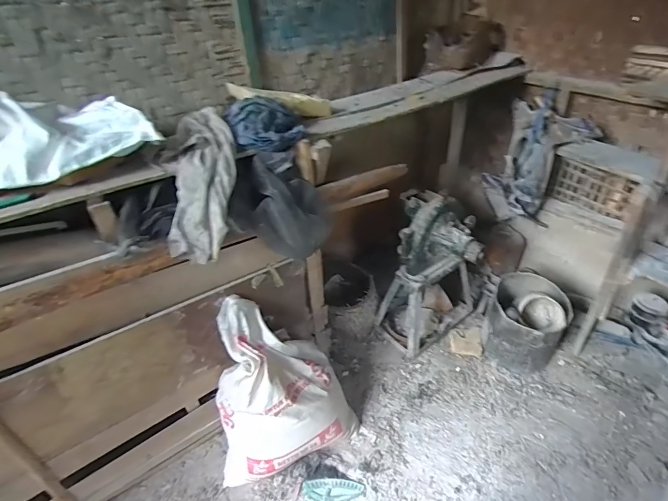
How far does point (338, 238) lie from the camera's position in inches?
79.30

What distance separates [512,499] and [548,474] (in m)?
0.175

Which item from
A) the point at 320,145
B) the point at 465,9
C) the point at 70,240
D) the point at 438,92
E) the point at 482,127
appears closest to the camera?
the point at 70,240

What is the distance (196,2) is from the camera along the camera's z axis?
117.5 centimetres

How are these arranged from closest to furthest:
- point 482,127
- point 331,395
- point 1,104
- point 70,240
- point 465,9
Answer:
point 1,104 < point 70,240 < point 331,395 < point 465,9 < point 482,127

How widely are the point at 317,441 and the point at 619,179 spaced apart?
1824mm

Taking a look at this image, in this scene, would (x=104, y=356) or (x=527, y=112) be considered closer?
(x=104, y=356)

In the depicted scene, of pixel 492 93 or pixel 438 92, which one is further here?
pixel 492 93

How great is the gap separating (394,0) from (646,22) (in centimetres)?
97.2

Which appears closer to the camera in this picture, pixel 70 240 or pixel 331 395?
pixel 70 240

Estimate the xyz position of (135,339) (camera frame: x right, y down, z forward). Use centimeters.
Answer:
(-55.5, 25.2, 112.3)

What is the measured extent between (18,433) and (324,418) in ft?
2.772

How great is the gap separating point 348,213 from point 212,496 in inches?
51.90

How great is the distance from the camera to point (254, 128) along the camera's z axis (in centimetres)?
115.8

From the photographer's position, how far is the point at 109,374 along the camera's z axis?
3.647 ft

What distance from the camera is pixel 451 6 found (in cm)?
184.8

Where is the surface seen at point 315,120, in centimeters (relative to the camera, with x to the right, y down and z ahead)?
(-6.2, -47.3, 139.1)

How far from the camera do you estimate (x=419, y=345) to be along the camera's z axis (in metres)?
1.774

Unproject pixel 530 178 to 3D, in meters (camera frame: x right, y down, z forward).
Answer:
(0.964, -0.353, 1.794)

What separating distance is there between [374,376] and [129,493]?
97.7 cm

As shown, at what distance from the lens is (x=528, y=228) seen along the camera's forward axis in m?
2.032

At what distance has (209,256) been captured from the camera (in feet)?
3.514

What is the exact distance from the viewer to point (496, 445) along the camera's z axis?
56.51 inches
